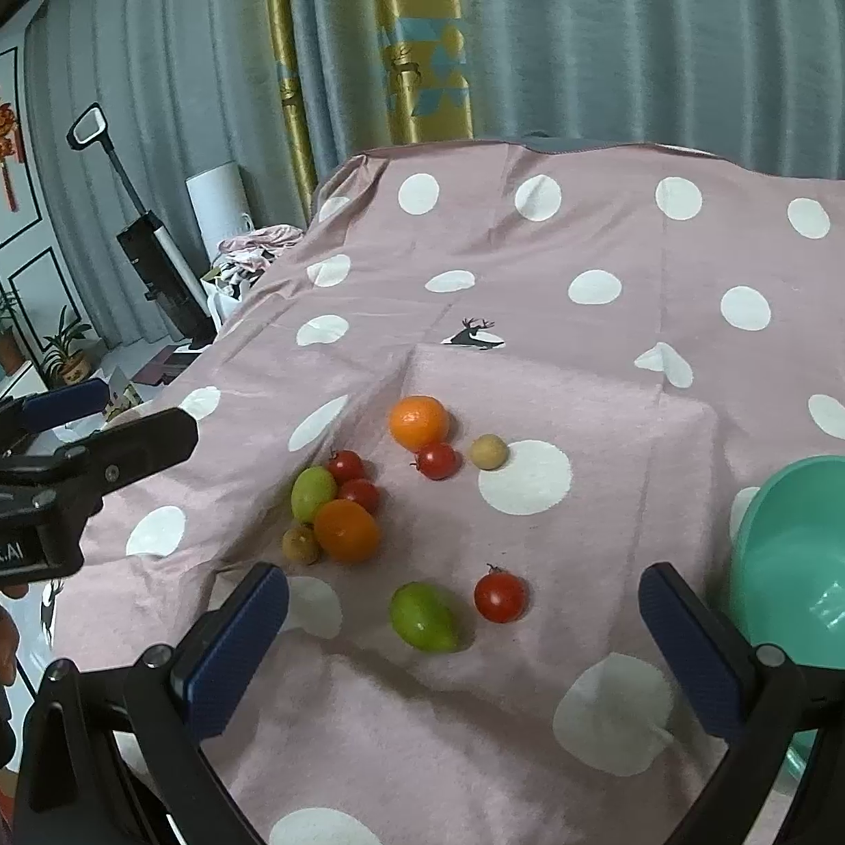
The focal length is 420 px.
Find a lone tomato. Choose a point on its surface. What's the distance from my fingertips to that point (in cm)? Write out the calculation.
Where the fingertips would meet: at (473, 562), depth ≈ 12.9 cm
Lone tomato: at (499, 597), depth ≈ 22.1 cm
Ahead = object depth - fingertip depth = 22.1 - 12.9 = 9.2 cm
Right of the fingertips ≈ 1.5 cm
Down from the fingertips ≈ 4.7 cm
Straight-line distance = sqrt(ahead^2 + right^2 + down^2) = sqrt(9.2^2 + 1.5^2 + 4.7^2) = 10.4 cm
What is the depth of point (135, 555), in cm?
26.8
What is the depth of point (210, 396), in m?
0.425
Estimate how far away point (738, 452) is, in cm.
28.4
